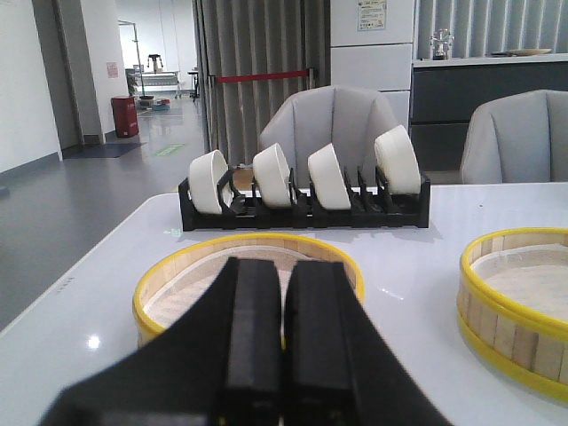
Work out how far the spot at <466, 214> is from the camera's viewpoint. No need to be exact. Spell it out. Seventy-five centimetres
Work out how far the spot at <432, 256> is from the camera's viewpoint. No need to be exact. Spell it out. Sixty centimetres
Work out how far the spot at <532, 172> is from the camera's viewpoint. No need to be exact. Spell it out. One hundred six centimetres
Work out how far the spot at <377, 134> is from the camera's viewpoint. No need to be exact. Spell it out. One hundred forty-nine centimetres
